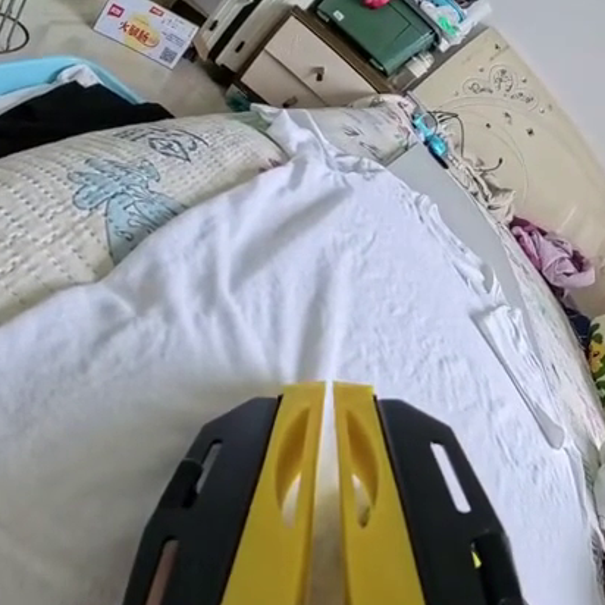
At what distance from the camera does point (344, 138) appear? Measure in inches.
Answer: Around 27.5 in
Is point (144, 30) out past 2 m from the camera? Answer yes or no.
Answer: No
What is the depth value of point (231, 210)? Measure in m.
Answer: Around 0.261 m
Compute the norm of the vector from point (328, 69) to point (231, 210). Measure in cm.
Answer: Around 156.2 cm
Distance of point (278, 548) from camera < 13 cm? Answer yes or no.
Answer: Yes
